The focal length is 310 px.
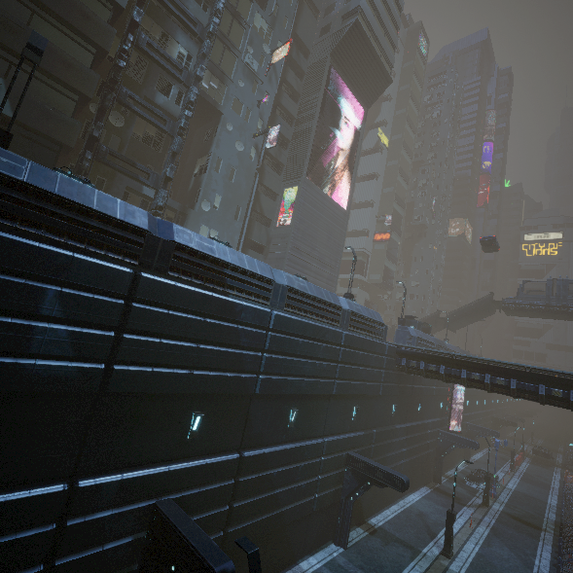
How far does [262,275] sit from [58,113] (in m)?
13.4

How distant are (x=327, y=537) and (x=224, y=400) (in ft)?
40.5

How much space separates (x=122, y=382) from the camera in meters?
9.43

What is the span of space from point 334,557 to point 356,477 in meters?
4.03

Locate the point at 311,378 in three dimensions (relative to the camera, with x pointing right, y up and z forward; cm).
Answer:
(135, -477, 1615)

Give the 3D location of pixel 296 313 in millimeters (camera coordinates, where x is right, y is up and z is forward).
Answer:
(550, -1411, 16237)

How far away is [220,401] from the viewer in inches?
483

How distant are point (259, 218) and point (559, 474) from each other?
179ft

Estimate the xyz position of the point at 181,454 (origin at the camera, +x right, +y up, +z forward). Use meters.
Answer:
(-3.66, -5.91, 11.16)

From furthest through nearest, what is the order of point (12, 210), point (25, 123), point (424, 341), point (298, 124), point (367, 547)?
point (298, 124), point (424, 341), point (367, 547), point (25, 123), point (12, 210)

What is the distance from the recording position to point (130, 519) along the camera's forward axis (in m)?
9.79

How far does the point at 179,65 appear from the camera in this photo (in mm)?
21457

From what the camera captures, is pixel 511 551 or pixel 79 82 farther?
pixel 511 551

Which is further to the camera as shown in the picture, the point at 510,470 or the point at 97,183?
the point at 510,470

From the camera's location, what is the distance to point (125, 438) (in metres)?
9.79

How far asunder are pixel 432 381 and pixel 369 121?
56941 mm

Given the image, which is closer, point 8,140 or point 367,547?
point 8,140

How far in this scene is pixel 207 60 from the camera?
987 inches

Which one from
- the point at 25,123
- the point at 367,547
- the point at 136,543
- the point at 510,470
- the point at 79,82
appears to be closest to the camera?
the point at 136,543

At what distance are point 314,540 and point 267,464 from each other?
7.12m

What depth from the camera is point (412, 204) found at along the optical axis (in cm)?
7423

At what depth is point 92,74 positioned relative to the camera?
16829 millimetres

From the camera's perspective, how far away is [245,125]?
28.1 meters
